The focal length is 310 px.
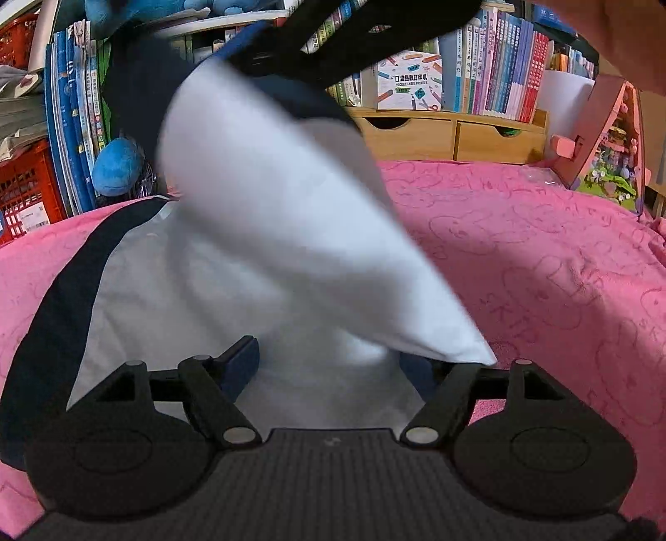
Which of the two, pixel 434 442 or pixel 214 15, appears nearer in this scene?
pixel 434 442

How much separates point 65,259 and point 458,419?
1.246 feet

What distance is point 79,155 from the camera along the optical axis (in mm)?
296

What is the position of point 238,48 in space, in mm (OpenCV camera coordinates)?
(-31, -72, 78)

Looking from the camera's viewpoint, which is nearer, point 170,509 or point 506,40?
point 170,509

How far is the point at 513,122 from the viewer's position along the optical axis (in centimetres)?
46.8

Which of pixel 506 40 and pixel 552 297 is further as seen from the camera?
pixel 506 40

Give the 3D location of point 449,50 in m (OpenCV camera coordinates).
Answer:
(0.194, -0.368, 0.398)

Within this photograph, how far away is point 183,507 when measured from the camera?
1.43 inches

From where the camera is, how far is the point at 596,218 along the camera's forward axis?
32.8 cm

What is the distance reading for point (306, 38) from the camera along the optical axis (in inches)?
3.33

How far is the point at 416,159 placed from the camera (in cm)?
45.0

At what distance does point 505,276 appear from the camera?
0.22 meters

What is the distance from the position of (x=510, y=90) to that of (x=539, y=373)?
61.2 cm

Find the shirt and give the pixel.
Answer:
(267,233)

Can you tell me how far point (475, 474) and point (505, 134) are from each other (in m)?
0.59

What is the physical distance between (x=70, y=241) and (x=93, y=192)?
3.42 inches

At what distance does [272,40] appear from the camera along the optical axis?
3.23 inches
